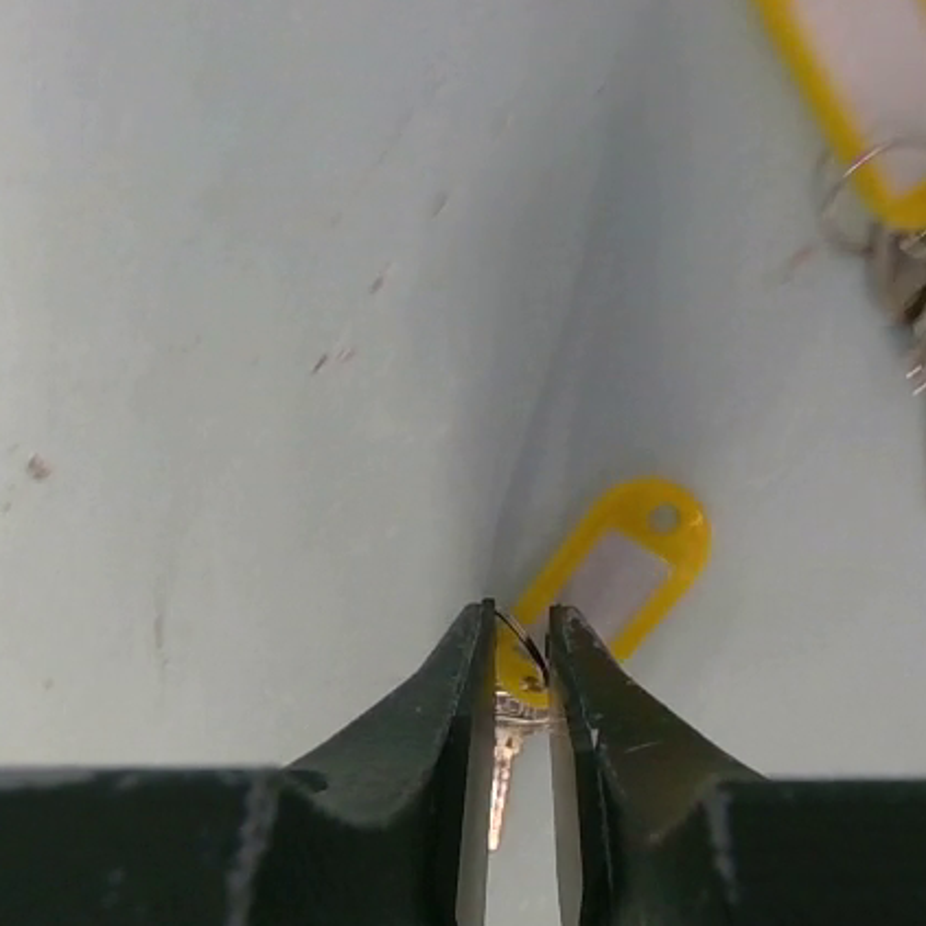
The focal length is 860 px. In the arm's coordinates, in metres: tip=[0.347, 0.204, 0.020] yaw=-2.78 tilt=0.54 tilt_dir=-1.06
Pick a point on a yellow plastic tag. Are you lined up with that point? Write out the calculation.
Yellow plastic tag: at (876, 60)
Going straight down, the gripper lands at: (525, 606)
Offset right in the picture ≈ 0.049 m
Offset up in the picture ≈ 0.086 m
Picture right, in the arm's axes = (cos(yaw), sin(yaw)) = (cos(-2.78), sin(-2.78)) = (-0.935, -0.354)
Picture up, in the arm's axes = (-sin(yaw), cos(yaw)) = (0.354, -0.935)
Move = offset right × picture right + offset up × picture up = 0.049 × (-0.935, -0.354) + 0.086 × (0.354, -0.935) = (-0.015, -0.098) m
Target = tip + move = (0.347, 0.204) + (-0.015, -0.098) = (0.332, 0.106) m
Distance to move = √((-0.015)² + (-0.098)²) = 0.099 m
Lined up (within 0.02 m)? 0.099 ≥ 0.02, so no
